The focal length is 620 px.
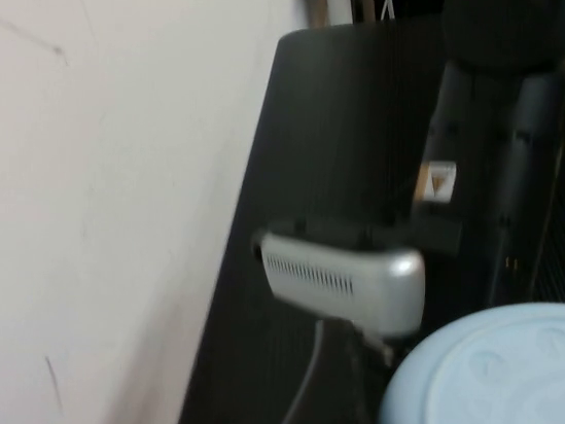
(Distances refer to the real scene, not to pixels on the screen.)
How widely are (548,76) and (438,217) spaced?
0.067 m

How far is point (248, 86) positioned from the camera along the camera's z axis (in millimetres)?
570

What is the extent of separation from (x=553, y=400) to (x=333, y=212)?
388mm

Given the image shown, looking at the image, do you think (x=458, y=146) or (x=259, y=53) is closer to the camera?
(x=458, y=146)

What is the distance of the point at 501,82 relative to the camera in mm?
243

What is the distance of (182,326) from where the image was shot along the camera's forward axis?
0.390 metres

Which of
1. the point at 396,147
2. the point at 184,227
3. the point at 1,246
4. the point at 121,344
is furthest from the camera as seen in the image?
the point at 396,147

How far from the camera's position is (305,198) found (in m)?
0.500

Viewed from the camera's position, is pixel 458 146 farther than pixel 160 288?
No

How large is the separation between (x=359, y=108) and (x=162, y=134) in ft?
0.829

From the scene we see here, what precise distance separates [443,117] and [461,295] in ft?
0.242

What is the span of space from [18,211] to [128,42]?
5.18 inches

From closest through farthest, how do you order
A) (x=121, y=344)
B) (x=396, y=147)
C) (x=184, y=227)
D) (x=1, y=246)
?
(x=1, y=246) → (x=121, y=344) → (x=184, y=227) → (x=396, y=147)

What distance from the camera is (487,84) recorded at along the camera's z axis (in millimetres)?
245

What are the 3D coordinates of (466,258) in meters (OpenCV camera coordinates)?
(0.069, 0.018, 0.235)

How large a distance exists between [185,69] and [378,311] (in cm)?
24.9

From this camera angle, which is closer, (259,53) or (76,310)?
(76,310)

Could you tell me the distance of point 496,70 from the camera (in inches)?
9.57

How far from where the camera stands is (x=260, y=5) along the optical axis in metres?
0.622

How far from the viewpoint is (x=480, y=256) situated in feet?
0.773

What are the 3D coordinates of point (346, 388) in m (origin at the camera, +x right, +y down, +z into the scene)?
(0.009, 0.025, 0.089)

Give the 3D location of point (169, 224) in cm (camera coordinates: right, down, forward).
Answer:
(-6.7, 0.8, 37.0)

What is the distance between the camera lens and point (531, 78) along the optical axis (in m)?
0.240
